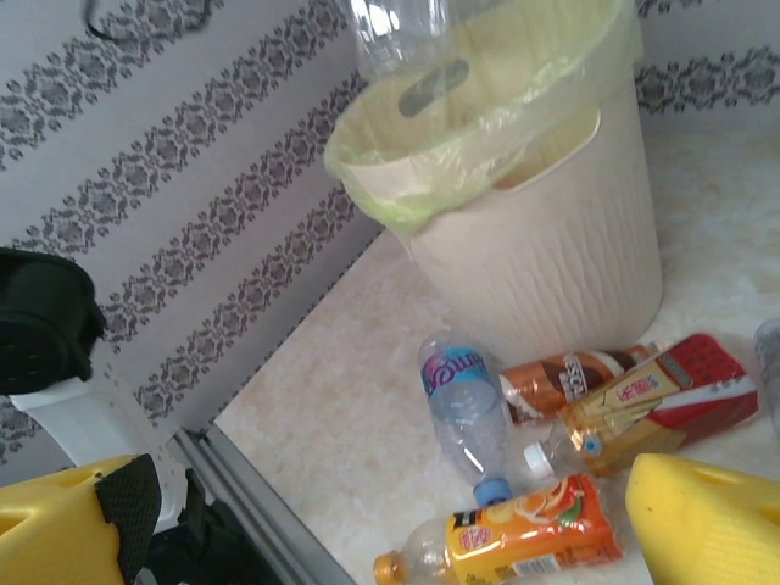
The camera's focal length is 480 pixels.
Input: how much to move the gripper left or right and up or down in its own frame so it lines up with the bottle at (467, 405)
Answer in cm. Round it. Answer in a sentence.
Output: The sideways and vertical offset from the gripper's axis to the bottle at (467, 405) is 8 centimetres right and 23 centimetres down.
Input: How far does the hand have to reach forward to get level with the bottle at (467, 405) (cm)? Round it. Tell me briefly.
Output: Around 31 centimetres forward.
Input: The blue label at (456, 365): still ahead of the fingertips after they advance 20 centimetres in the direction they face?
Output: yes
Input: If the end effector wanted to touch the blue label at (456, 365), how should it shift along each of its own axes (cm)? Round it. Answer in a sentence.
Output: The gripper should go 7 centimetres right, 21 centimetres down and 35 centimetres forward.
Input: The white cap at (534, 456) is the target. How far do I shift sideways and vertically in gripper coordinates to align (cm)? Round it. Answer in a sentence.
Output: The alignment correction needed for the white cap at (534, 456) in the gripper frame is 12 centimetres right and 23 centimetres down.
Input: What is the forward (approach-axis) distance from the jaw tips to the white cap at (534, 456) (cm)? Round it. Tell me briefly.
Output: 24 centimetres.
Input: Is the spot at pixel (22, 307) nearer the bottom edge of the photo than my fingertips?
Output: No.
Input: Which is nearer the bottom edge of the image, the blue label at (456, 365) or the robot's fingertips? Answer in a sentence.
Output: The robot's fingertips are closer to the bottom edge than the blue label at (456, 365).
